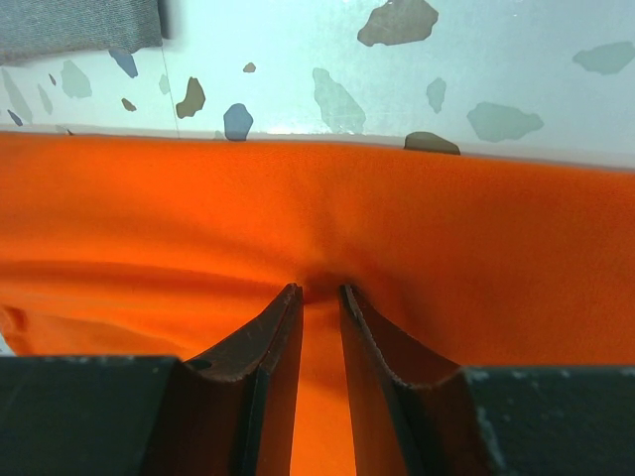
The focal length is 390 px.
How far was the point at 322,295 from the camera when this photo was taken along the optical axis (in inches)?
5.75

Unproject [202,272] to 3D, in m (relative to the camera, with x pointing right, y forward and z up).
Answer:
(-0.052, 0.167, -0.012)

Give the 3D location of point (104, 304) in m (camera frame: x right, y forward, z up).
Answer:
(-0.110, 0.193, -0.030)

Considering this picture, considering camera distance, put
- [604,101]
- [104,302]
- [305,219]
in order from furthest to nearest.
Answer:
[104,302], [305,219], [604,101]

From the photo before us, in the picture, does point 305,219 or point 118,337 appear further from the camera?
point 118,337

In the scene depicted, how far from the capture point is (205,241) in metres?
0.16

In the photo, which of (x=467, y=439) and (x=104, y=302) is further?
(x=104, y=302)

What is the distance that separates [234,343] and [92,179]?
13.6cm

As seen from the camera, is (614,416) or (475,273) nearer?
(614,416)

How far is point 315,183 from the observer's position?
128 mm

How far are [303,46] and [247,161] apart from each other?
0.04m

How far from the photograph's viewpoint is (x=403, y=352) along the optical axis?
3.19 inches

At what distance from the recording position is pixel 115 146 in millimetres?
169

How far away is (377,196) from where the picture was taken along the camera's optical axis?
119 mm

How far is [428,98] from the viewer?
4.06 inches

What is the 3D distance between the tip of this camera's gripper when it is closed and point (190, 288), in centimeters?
6.2

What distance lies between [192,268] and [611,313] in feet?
0.49

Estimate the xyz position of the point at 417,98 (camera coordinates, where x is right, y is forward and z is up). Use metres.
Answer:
(0.025, 0.104, 0.039)

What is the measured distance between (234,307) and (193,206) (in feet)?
0.15

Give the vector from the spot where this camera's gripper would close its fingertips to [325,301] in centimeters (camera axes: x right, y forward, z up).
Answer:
(0.2, -0.3, -0.4)

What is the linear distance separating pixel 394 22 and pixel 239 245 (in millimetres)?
95

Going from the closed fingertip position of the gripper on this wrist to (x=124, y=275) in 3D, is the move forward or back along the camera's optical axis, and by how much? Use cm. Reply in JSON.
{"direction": "forward", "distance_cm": 3.5}

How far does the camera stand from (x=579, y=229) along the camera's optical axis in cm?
9.5

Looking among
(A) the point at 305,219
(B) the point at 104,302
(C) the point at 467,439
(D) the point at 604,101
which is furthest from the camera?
(B) the point at 104,302

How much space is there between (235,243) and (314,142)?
5.4cm

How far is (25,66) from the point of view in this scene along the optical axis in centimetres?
18.4

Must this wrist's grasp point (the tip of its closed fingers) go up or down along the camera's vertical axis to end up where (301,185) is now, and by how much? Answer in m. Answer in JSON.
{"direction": "up", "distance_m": 0.037}
